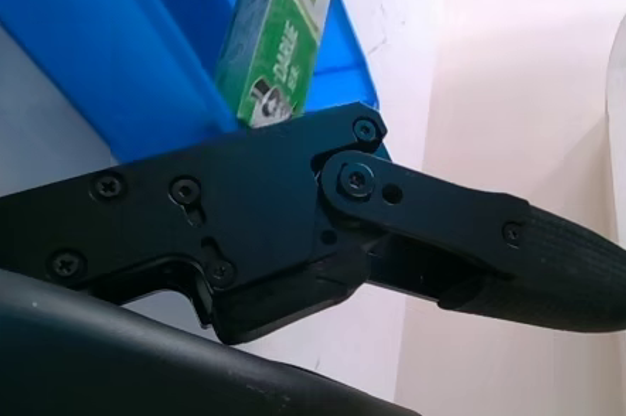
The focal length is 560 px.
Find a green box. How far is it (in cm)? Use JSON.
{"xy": [276, 33], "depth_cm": 24.3}
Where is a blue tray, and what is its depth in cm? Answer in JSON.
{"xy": [101, 48], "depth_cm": 20.5}
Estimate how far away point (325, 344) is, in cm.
44.7
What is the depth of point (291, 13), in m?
0.25
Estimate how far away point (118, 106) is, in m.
0.23
